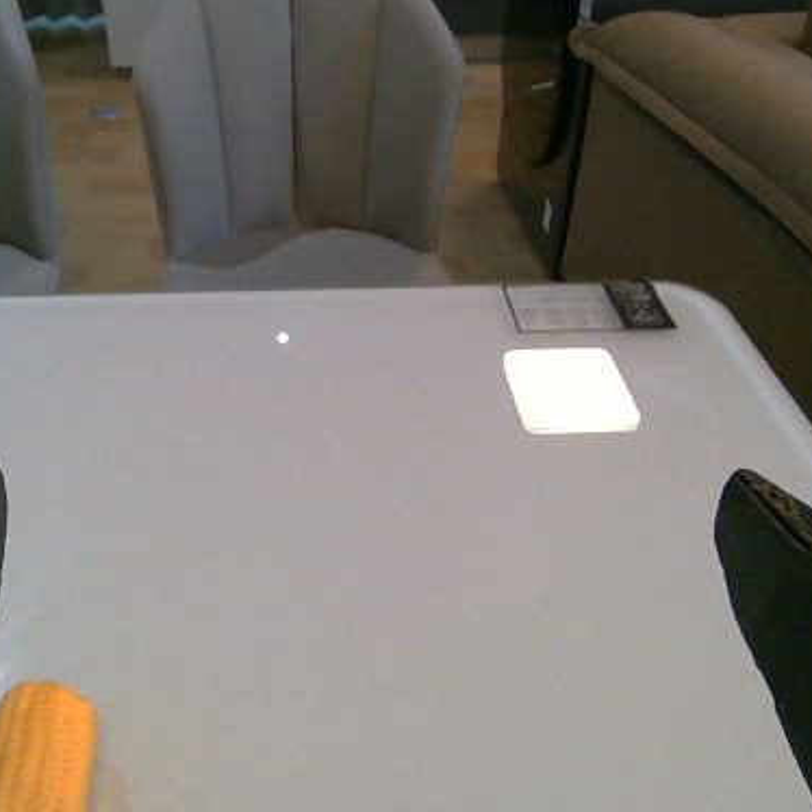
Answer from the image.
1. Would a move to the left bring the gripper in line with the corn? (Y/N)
Y
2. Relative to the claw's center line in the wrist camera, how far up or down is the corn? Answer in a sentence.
Moving 289 mm down aligns it.
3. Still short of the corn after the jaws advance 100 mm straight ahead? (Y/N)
Y
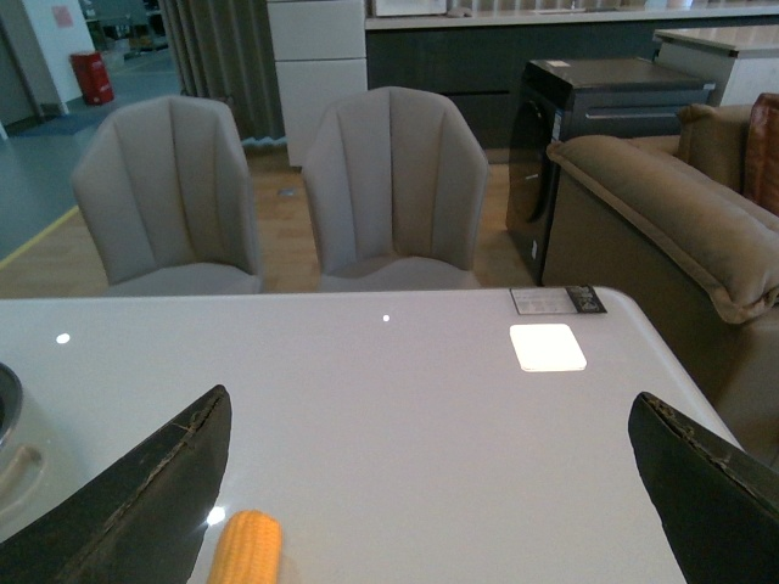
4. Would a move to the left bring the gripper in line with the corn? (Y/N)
Y
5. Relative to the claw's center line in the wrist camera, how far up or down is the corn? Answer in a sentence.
Moving 289 mm down aligns it.
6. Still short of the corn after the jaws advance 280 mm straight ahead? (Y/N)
N
